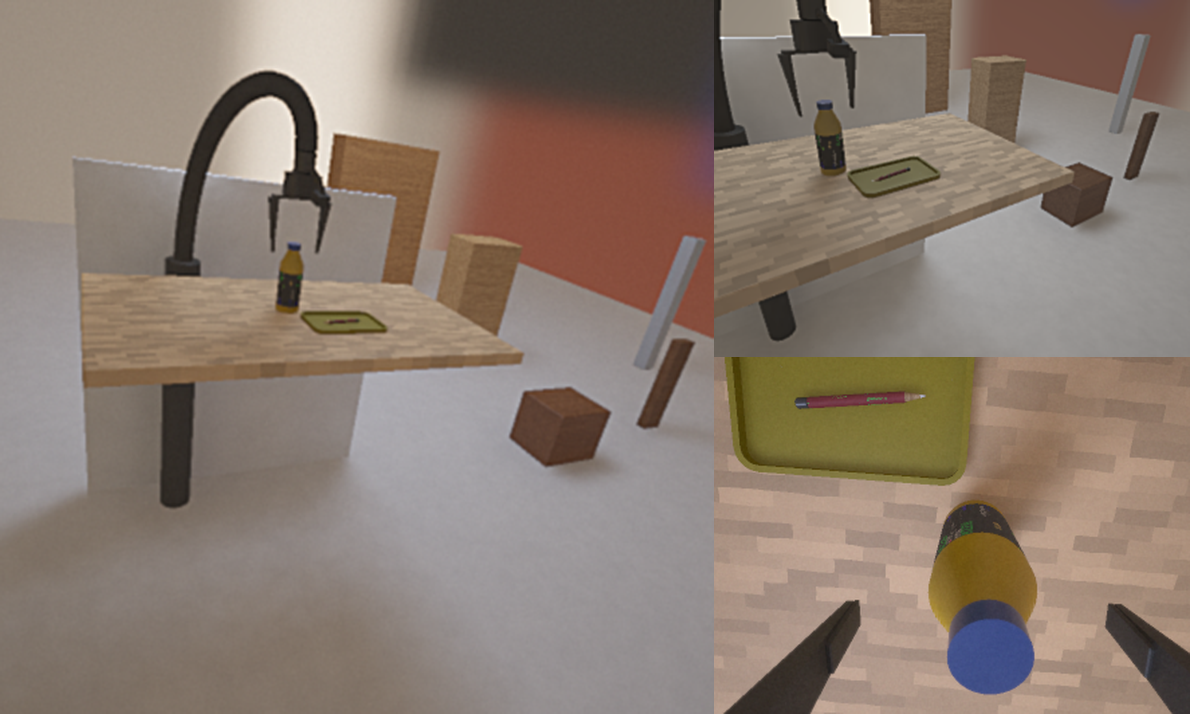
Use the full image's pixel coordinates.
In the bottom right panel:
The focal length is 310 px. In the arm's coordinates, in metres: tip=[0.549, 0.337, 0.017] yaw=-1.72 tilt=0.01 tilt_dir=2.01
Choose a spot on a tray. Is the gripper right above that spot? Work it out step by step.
Tray: at (848, 364)
Where the gripper would land: (978, 571)
Gap right in the picture ≈ -0.092 m
Gap up in the picture ≈ 0.119 m
Picture right, in the arm's axes = (cos(yaw), sin(yaw)) = (cos(-1.72), sin(-1.72)) = (-0.149, -0.989)
Picture up, in the arm's axes = (-sin(yaw), cos(yaw)) = (0.989, -0.149)
Move = gap right · picture right + gap up · picture up = -0.092 · (-0.149, -0.989) + 0.119 · (0.989, -0.149) = (0.131, 0.073) m
New position = tip + move = (0.549, 0.337) + (0.131, 0.073) = (0.680, 0.410) m
Length of the move = √(0.131² + 0.073²) = 0.150 m
Lined up (within 0.02 m)? 0.150 ≥ 0.02, so no
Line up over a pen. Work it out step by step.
Pen: at (855, 400)
Where the gripper would land: (978, 571)
Gap right in the picture ≈ -0.086 m
Gap up in the picture ≈ 0.093 m
Picture right, in the arm's axes = (cos(yaw), sin(yaw)) = (cos(-1.72), sin(-1.72)) = (-0.149, -0.989)
Picture up, in the arm's axes = (-sin(yaw), cos(yaw)) = (0.989, -0.149)
Move = gap right · picture right + gap up · picture up = -0.086 · (-0.149, -0.989) + 0.093 · (0.989, -0.149) = (0.105, 0.071) m
New position = tip + move = (0.549, 0.337) + (0.105, 0.071) = (0.654, 0.408) m
Length of the move = √(0.105² + 0.071²) = 0.127 m
Lined up already (within 0.02 m)? 0.127 ≥ 0.02, so no
